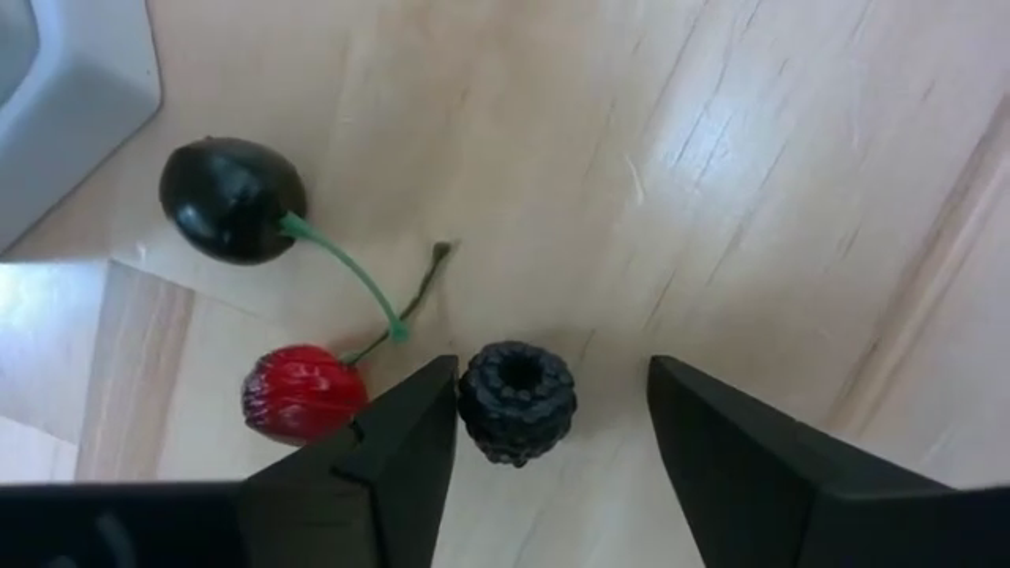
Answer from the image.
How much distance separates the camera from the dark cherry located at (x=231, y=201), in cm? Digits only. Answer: 9.9
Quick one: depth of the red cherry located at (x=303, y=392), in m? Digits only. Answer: 0.109
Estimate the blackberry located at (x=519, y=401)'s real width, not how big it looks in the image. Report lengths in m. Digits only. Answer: 0.025
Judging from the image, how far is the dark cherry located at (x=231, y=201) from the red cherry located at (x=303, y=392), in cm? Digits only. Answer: 4.2
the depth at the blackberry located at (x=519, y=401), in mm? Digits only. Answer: 107
